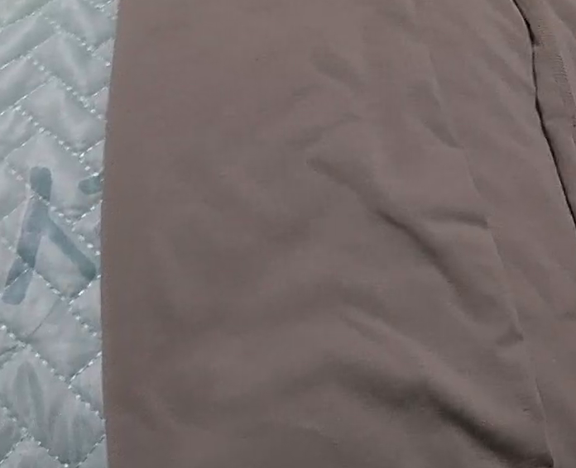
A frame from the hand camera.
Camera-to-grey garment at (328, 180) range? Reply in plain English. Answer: From the lens, the grey garment at (328, 180) is about 175 mm away.
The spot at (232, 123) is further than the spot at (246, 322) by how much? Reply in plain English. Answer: The front-to-back separation from the spot at (246, 322) back to the spot at (232, 123) is 28 mm.
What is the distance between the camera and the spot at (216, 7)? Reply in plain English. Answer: From where the picture was taken, the spot at (216, 7) is about 204 mm away.
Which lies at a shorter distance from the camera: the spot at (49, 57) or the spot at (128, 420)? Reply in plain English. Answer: Checking the spot at (49, 57) against the spot at (128, 420), the one with less depth is the spot at (128, 420).
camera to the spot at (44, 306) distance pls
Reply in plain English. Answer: The distance from the camera to the spot at (44, 306) is 144 mm.
